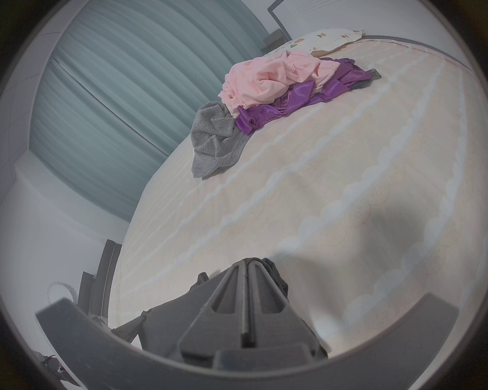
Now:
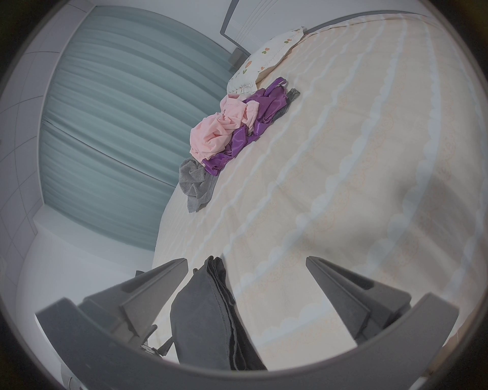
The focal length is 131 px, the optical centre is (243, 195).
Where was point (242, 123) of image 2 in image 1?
[310, 78]
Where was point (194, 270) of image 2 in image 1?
[200, 274]
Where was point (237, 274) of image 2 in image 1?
[326, 300]
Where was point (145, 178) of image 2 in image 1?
[138, 140]
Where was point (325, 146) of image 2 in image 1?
[437, 131]
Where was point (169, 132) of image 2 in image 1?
[179, 94]
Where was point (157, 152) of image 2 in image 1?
[159, 113]
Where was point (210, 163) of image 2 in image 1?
[248, 115]
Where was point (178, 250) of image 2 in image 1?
[162, 229]
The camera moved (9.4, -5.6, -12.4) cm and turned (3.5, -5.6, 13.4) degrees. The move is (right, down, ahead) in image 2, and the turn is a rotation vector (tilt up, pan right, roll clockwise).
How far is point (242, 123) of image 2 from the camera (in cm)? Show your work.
In image 1: (310, 78)
Lens distortion: too large to triangulate
Depth ≈ 31.2 cm
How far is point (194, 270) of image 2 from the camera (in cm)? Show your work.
In image 1: (200, 274)
Lens distortion: too large to triangulate
Depth ≈ 25.5 cm
